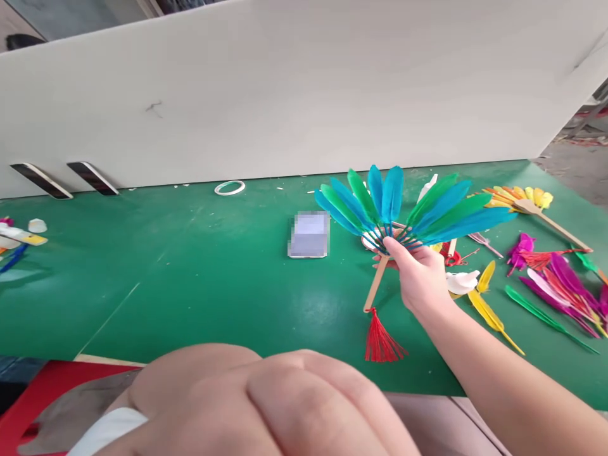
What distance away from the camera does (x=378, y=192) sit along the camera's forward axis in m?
0.206

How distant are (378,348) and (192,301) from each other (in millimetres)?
318

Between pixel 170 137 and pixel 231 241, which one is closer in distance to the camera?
pixel 231 241

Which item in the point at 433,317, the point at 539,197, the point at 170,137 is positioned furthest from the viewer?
the point at 170,137

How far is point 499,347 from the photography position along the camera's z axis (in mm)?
167

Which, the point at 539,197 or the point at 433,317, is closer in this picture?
the point at 433,317

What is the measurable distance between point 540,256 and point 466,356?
27.3cm

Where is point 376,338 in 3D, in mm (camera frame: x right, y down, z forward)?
(98, 195, 255)

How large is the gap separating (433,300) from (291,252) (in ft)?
0.869

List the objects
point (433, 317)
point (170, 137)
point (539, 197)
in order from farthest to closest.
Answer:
1. point (170, 137)
2. point (539, 197)
3. point (433, 317)

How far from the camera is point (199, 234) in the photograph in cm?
49.9

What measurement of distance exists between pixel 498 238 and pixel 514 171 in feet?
0.940

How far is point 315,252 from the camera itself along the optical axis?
0.382 metres

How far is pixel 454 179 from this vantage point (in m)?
0.178

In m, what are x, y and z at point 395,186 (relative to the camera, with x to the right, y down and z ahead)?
(0.096, -0.058, 0.200)

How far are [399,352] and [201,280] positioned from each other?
14.35 inches

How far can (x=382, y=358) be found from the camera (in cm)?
23.8

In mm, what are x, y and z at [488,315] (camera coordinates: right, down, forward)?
(249, 157, 242)

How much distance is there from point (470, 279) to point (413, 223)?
0.382 feet

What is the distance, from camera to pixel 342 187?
0.222 meters

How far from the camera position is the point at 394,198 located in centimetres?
20.8

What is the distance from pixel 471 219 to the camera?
0.188 meters
